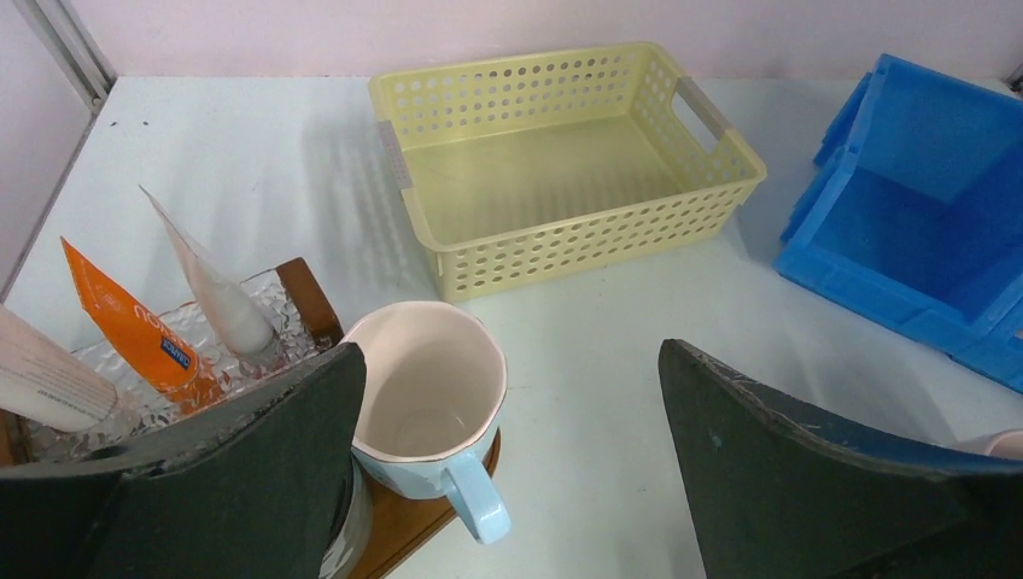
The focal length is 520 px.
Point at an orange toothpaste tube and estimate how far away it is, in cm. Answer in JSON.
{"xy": [164, 361], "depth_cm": 28.3}
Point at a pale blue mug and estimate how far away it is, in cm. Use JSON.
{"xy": [434, 358], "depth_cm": 28.6}
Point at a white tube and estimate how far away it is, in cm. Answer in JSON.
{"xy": [54, 391], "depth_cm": 25.6}
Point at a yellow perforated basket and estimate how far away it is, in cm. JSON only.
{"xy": [562, 180], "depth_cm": 52.0}
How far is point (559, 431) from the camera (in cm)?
37.5
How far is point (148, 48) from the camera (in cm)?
55.3
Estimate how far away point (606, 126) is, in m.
0.576
